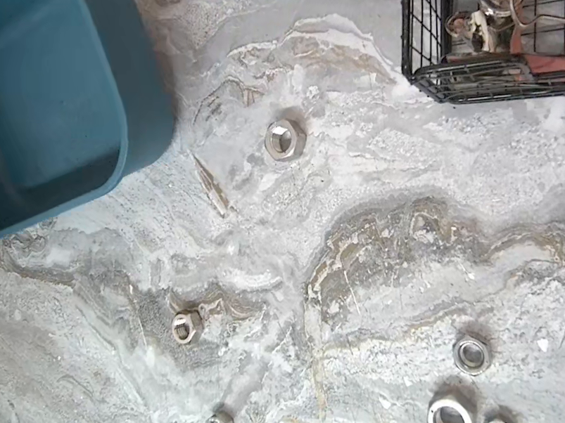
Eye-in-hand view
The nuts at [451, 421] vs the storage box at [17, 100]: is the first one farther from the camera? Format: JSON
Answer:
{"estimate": false}
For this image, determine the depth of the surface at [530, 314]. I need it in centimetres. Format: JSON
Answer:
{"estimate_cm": 24.1}
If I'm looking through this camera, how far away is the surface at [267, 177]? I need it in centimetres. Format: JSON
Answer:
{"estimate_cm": 33.1}
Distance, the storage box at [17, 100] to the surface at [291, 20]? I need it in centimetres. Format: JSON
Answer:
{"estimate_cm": 28.2}
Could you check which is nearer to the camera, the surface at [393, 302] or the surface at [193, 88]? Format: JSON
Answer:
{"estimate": "surface at [393, 302]"}
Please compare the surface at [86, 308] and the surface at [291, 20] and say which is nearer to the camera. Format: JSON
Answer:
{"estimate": "surface at [291, 20]"}
